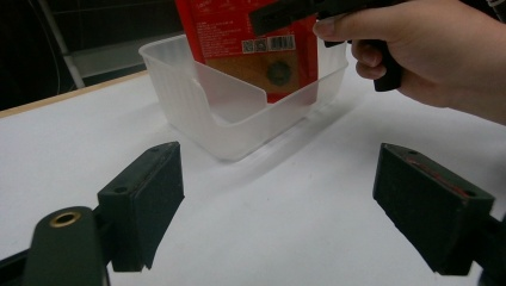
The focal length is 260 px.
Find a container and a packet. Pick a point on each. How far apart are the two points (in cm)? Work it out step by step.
Container: at (222, 113), depth ~ 32.4 cm
Packet: at (271, 61), depth ~ 30.2 cm
Offset across the image ~ 8.4 cm
Depth offset = 32.4 - 30.2 = 2.2 cm
Total distance = sqrt(offset across the image**2 + depth offset**2) = sqrt(8.4**2 + 2.2**2) = 8.7 cm
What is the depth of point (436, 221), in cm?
7.2
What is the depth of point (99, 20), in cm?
148.0
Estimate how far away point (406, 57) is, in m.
0.195
